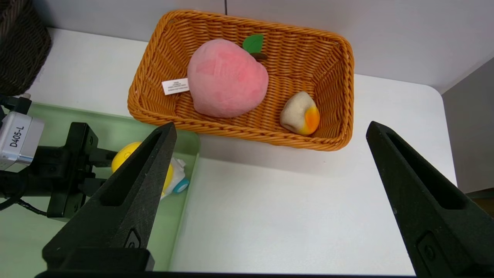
(1) The orange wicker basket — real length?
Solution: 299 mm
(2) Set the gripper width for the soft plush peach: how wide is it?
Solution: 116 mm
(3) Nearer to camera: the orange wicker basket, or the soft plush peach?
Solution: the soft plush peach
